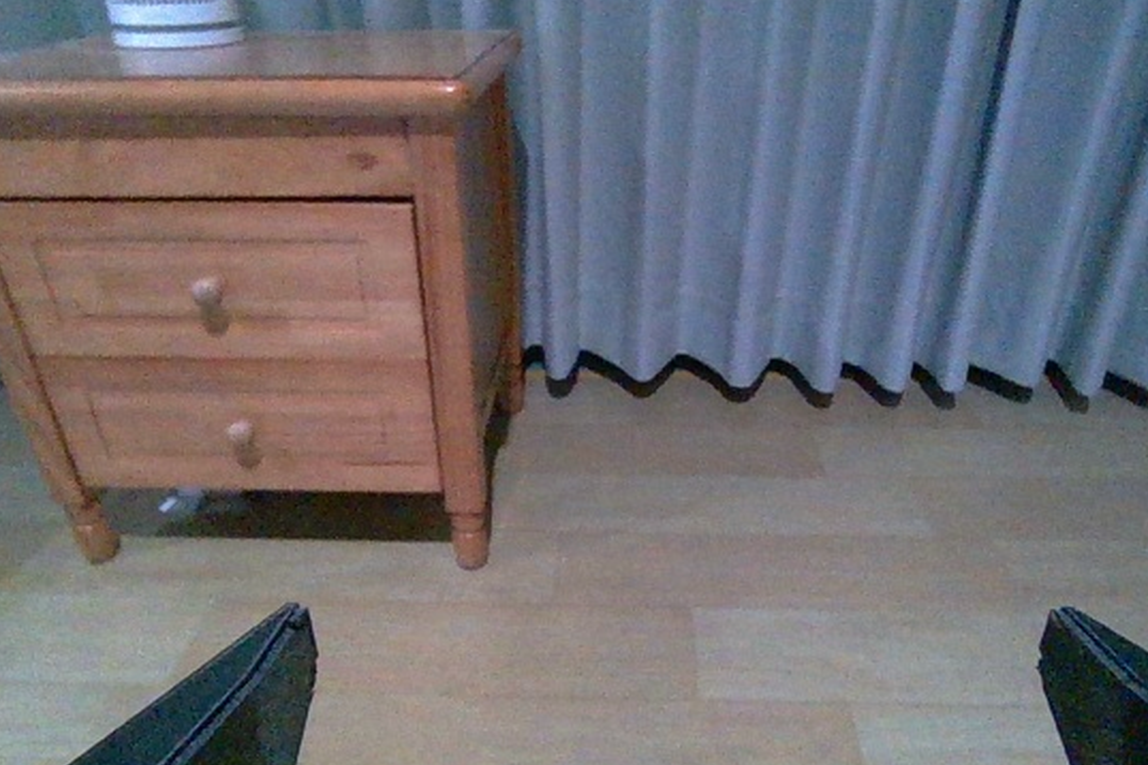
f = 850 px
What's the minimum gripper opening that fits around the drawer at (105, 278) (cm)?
14.3 cm

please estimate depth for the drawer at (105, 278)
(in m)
0.763 m

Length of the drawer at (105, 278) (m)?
0.377 m

